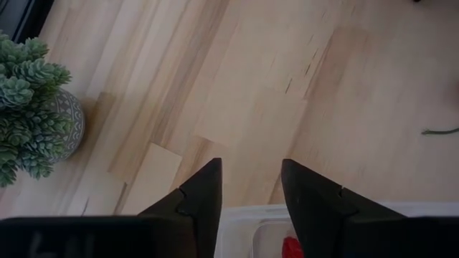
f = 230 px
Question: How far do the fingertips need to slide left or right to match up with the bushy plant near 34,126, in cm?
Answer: left 18.4 centimetres

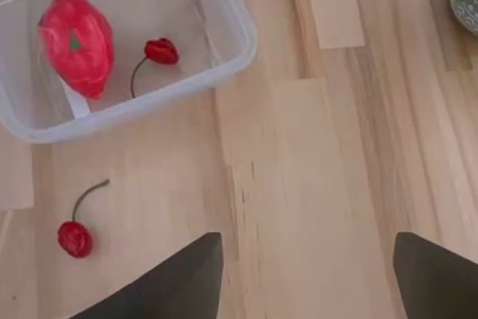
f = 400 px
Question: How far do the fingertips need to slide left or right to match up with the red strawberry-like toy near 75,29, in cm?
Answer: left 14.3 centimetres

